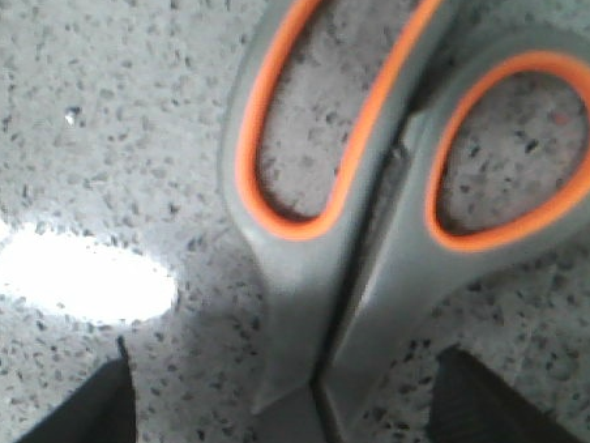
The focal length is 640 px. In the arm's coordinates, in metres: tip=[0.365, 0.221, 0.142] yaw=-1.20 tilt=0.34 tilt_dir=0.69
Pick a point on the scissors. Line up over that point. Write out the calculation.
Scissors: pixel (341, 318)
Spot straight below the gripper: (301, 378)
Offset right in the image ≈ 0.008 m
Offset up in the image ≈ 0.012 m
Image right, in the arm's axes = (cos(yaw), sin(yaw)) = (cos(-1.20), sin(-1.20)) = (0.362, -0.932)
Image up, in the arm's axes = (-sin(yaw), cos(yaw)) = (0.932, 0.362)
Move = offset right × image right + offset up × image up = 0.008 × (0.362, -0.932) + 0.012 × (0.932, 0.362) = (0.014, -0.003) m
New position = tip + move = (0.365, 0.221) + (0.014, -0.003) = (0.379, 0.218) m
Distance to move = √(0.014² + (-0.003)²) = 0.014 m
Lined up before moving (within 0.02 m)? 0.014 < 0.02, so yes
